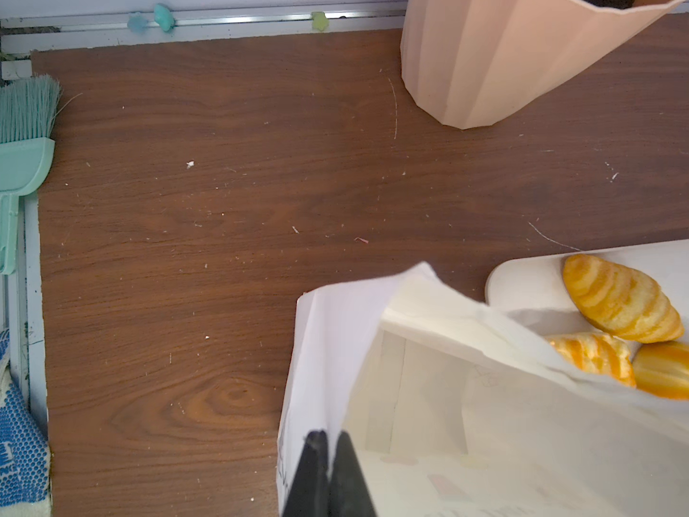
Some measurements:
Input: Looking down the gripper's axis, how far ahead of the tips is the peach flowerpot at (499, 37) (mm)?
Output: 210
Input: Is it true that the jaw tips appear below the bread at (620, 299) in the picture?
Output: yes
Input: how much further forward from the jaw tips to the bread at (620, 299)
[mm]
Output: 192
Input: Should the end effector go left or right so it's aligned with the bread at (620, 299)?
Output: right
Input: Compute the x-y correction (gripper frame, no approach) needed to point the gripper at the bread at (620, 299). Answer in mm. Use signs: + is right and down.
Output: [287, 92]
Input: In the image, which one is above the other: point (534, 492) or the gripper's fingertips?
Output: the gripper's fingertips
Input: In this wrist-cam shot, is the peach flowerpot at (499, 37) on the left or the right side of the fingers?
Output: right
